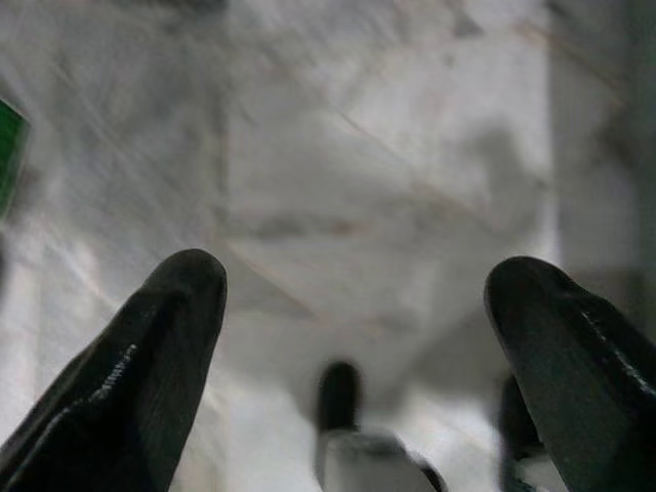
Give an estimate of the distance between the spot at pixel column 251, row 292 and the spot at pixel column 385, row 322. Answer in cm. 22.5 cm
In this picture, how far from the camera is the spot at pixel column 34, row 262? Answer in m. 0.695 m
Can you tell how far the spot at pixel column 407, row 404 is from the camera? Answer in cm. 66.0 cm
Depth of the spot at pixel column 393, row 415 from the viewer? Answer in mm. 657 mm
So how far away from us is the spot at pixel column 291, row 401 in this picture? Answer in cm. 65.9 cm
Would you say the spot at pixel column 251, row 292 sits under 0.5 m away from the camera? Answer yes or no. no
